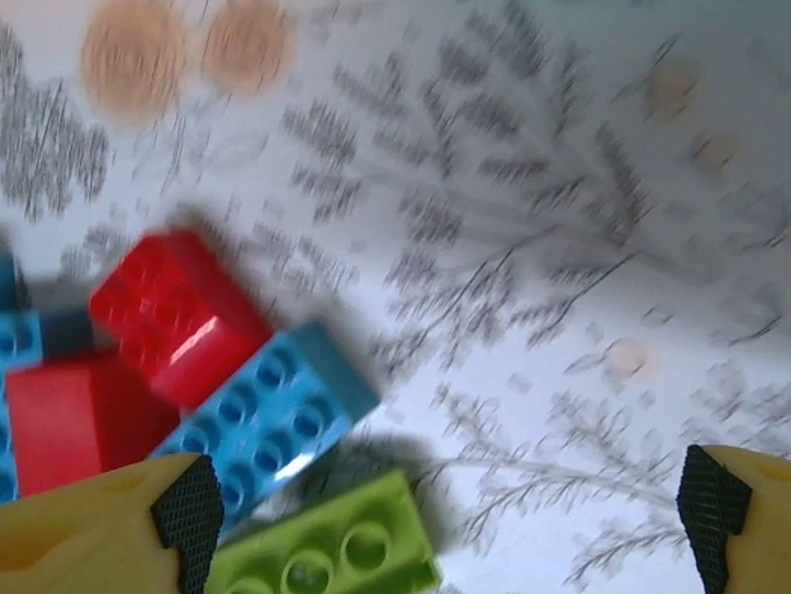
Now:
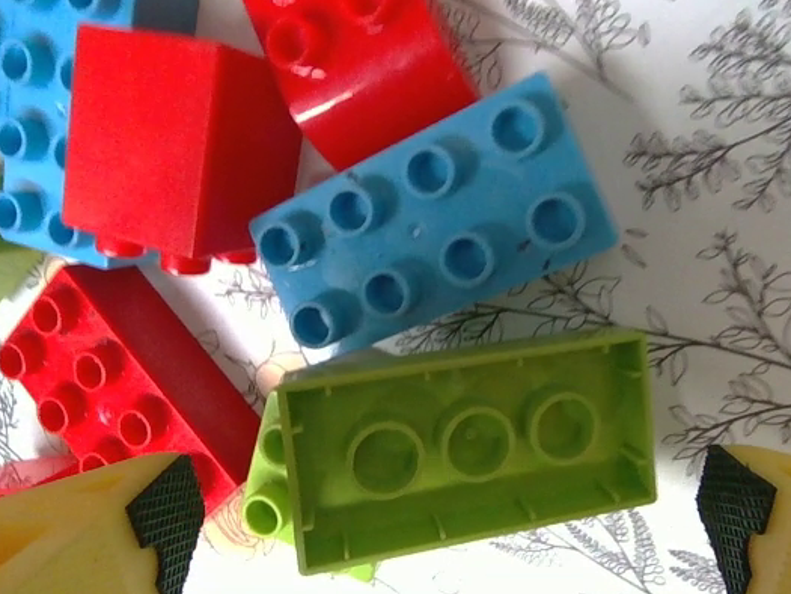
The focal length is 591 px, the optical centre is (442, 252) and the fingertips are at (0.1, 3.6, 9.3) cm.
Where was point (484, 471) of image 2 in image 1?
out of view
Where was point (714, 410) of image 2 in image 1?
[477, 503]
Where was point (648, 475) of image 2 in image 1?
[433, 566]
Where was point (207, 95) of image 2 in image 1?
[88, 399]
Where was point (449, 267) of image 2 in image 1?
[259, 466]
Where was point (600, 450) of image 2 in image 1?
[395, 556]
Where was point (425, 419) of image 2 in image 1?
[270, 572]
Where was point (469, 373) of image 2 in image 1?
[291, 531]
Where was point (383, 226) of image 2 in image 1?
[217, 448]
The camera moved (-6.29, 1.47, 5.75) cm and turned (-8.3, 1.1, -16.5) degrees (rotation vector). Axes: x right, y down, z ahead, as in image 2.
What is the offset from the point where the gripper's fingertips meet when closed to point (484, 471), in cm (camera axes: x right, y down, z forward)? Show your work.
Match in image 1: out of view, so can't triangulate
Depth by eye ≈ 10.2 cm
Right of the camera = (x − centre x) × depth ÷ focal length = (484 − 442) × 10.2 ÷ 591 = 0.7 cm
Down from the camera = (y − centre y) × depth ÷ focal length = (471 − 252) × 10.2 ÷ 591 = 3.8 cm
Offset = (right, down, depth) − fingertips = (0.7, 3.8, 10.2) − (0.1, 3.6, 9.3) = (0.6, 0.2, 0.9) cm
If I closed now, would that point be between the fingertips? maybe
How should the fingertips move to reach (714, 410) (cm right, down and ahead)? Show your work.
Match in image 1: (477, 503)
Lens distortion: small
Without the rotation = (477, 503) rotated by (8.3, -1.1, 16.5) degrees = (407, 406)
Shift in x = 407 − 714 = -307 px
Pixels from centre = 407 − 442 = -35 px
Depth = (focal length × move right − pixels from centre × move ahead) ÷ shift = (591 × (-6.29) − (-35) × 5.75) ÷ (-307) = (-3717.39 − (-201.25)) ÷ (-307) = -3516.14 ÷ (-307) = 11.5 cm
Right of the camera = (x − centre x) × depth ÷ focal length = (714 − 442) × 11.5 ÷ 591 = 5.3 cm
Down from the camera = (y − centre y) × depth ÷ focal length = (410 − 252) × 11.5 ÷ 591 = 3.1 cm
Offset = (right, down, depth) − fingertips = (5.3, 3.1, 11.5) − (0.1, 3.6, 9.3) = (5.2, -0.5, 2.2) cm
If I closed now, would that point be between the fingertips? no
